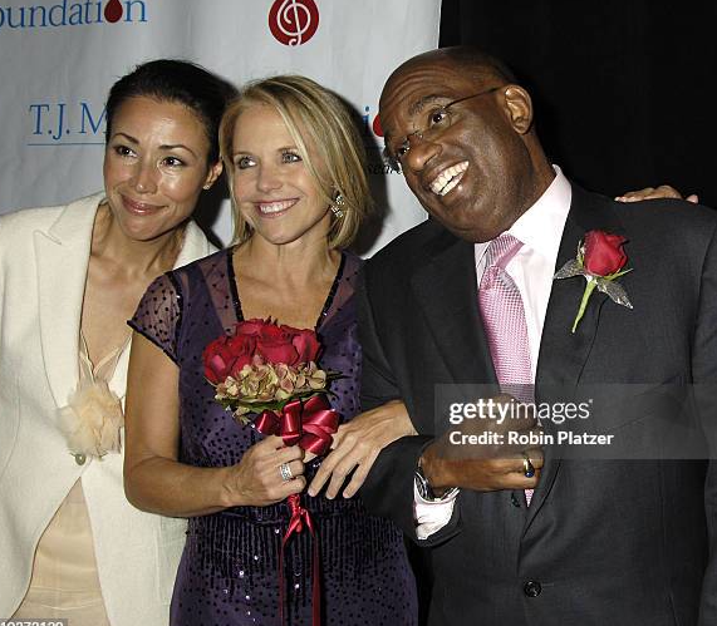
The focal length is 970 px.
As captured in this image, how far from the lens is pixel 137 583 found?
276 cm

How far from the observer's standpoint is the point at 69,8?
386 cm

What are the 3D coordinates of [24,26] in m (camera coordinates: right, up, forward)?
(-1.35, 1.15, 3.94)

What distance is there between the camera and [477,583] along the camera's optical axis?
2.06m

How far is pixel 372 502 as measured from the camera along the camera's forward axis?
2.32 meters

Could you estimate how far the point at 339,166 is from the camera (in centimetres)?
261

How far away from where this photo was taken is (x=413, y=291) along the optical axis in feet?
7.46

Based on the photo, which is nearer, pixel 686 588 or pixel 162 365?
pixel 686 588

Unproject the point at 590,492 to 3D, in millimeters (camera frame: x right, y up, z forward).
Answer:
(467, -361, 1957)

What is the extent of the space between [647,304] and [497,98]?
1.94 ft

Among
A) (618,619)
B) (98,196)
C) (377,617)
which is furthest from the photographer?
(98,196)

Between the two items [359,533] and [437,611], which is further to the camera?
[359,533]

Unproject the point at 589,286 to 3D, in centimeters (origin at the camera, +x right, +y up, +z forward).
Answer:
(46, 5, 194)

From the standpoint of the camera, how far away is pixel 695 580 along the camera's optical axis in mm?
1995

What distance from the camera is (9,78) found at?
3958 millimetres

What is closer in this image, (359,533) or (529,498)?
(529,498)

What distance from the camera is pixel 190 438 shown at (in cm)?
259

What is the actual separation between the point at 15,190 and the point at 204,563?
2.09 meters

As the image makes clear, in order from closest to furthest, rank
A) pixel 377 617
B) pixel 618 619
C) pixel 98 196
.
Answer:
1. pixel 618 619
2. pixel 377 617
3. pixel 98 196

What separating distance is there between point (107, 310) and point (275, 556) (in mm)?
918

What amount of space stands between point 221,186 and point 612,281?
7.14 feet

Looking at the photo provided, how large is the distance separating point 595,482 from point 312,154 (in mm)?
1152

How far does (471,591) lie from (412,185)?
0.90 metres
